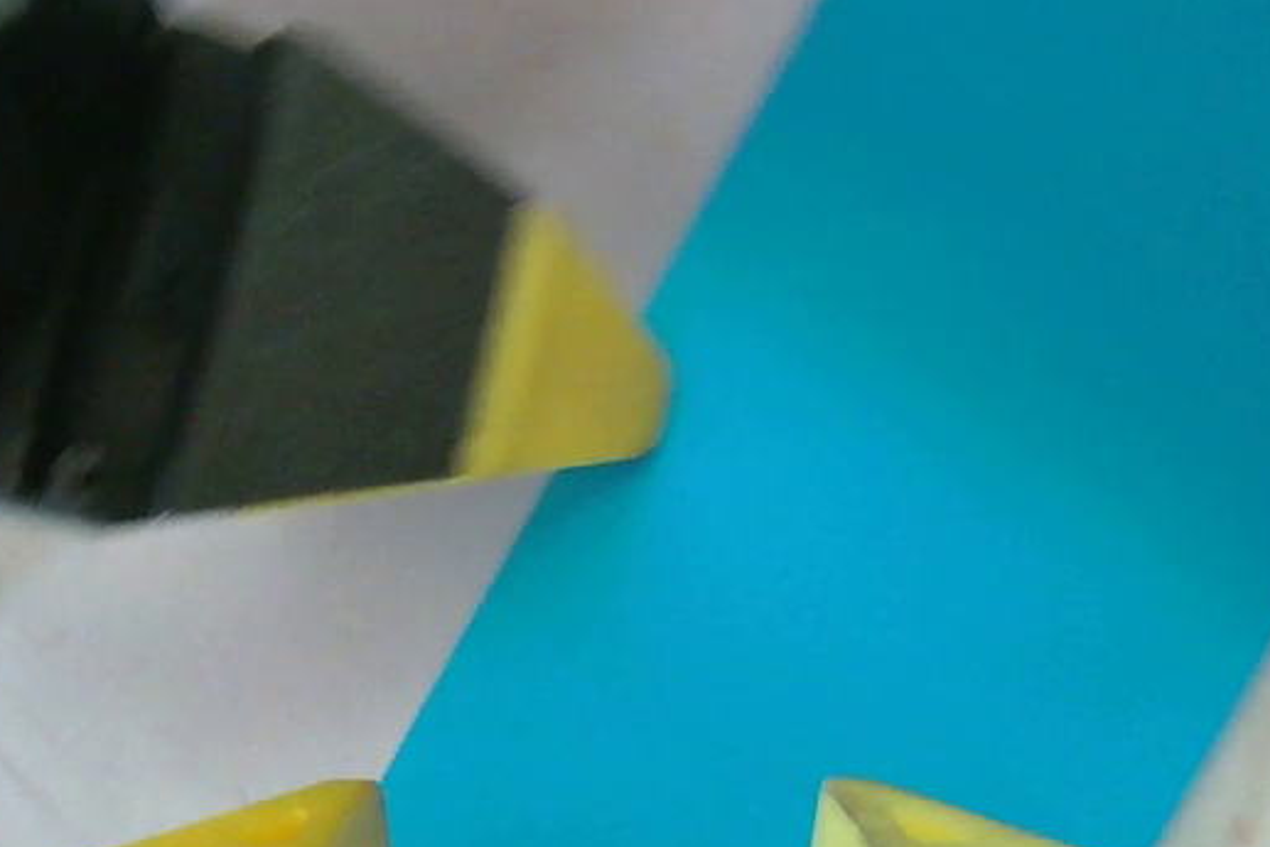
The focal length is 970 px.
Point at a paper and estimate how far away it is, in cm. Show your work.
Position in the image: (961, 389)
Endpoints: (652, 320), (1259, 663)
Apparent size = √((1259 − 652)² + (663 − 320)²) = 697 px
Physical size ≈ 10.4 cm
Distance from the camera = focal length × physical size ÷ apparent size = 970 × 10.4 ÷ 697 = 14.5 cm
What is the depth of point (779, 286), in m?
0.165
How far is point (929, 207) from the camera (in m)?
0.160
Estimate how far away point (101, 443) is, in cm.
11.5
